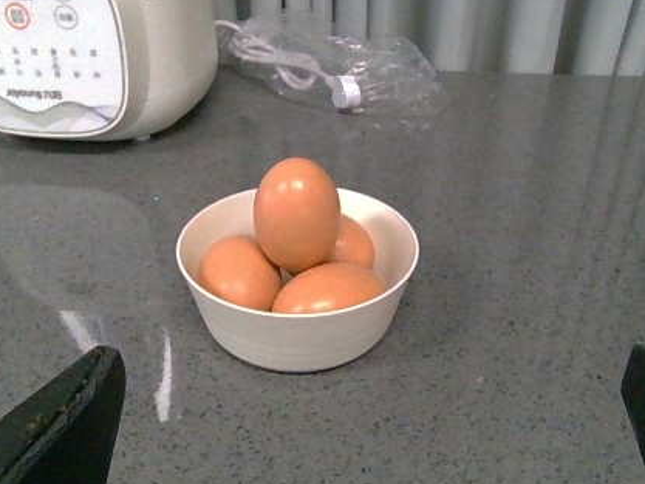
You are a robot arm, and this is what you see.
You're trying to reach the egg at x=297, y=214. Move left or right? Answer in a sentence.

The egg at x=297, y=214 is positioned to the gripper's left.

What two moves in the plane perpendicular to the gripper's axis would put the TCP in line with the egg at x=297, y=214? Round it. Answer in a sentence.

In the tool frame, pointing the fingers straight at the egg at x=297, y=214 calls for a shift of 2 cm left and 7 cm down.

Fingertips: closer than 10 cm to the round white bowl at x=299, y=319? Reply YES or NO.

NO

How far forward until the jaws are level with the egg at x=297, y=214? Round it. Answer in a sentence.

The gripper's remaining advance to be level with the egg at x=297, y=214 is 17 cm.

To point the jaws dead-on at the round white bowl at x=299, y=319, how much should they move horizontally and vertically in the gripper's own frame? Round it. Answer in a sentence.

To center the round white bowl at x=299, y=319 on the tool axis, the gripper moves 1 cm left and 9 cm down.

